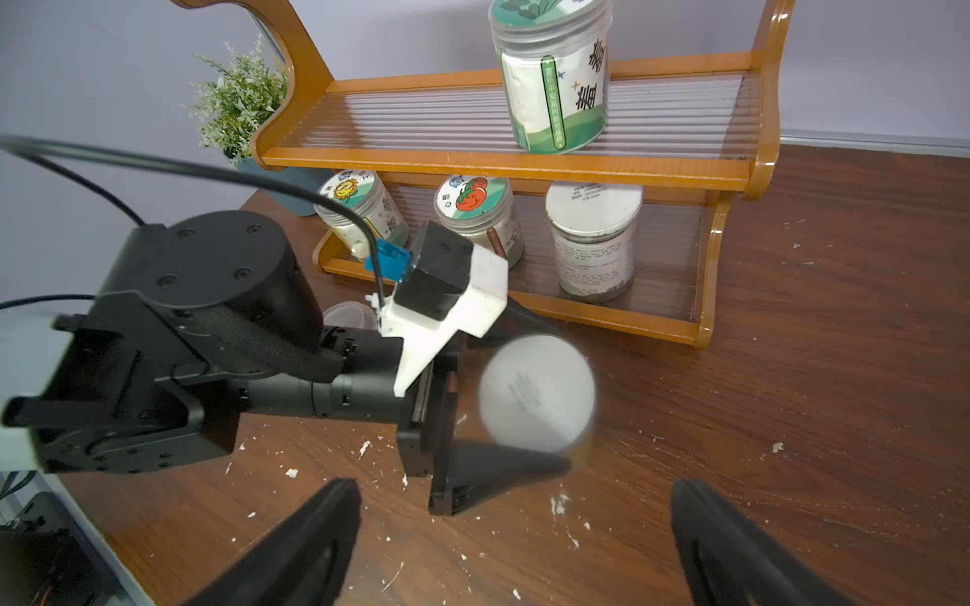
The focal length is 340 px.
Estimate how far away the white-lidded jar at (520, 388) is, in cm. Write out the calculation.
Physical span ≈ 8.5 cm
Edge pixels: (479, 382), (596, 401)
Span in the image = sqrt((596 - 479)^2 + (401 - 382)^2) = 119 px
Depth = focal length * physical span / span in the image = 340 * 8.5 / 119 = 24.3 cm
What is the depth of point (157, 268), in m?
0.143
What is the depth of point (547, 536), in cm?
28.1
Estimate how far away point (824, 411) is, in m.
0.283
